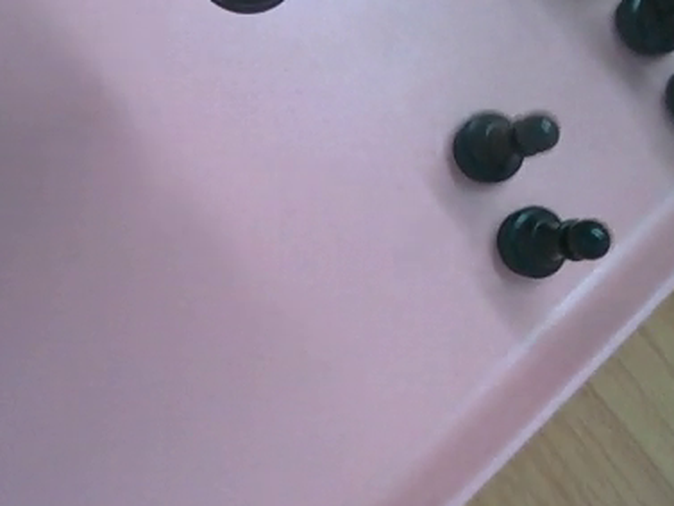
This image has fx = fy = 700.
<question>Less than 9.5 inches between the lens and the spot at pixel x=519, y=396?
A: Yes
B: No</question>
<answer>A: Yes</answer>
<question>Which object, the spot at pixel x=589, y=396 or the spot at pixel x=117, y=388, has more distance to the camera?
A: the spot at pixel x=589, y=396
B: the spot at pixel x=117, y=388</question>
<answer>A: the spot at pixel x=589, y=396</answer>
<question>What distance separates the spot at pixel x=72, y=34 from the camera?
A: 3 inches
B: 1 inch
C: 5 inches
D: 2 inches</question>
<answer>C: 5 inches</answer>
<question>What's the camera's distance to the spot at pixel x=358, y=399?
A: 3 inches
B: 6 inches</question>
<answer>B: 6 inches</answer>
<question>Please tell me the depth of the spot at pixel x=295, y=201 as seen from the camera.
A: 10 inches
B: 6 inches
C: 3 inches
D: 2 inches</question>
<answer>B: 6 inches</answer>
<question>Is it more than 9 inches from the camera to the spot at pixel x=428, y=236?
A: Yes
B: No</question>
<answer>B: No</answer>
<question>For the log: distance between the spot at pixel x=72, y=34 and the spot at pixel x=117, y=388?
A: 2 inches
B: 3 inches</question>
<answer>B: 3 inches</answer>
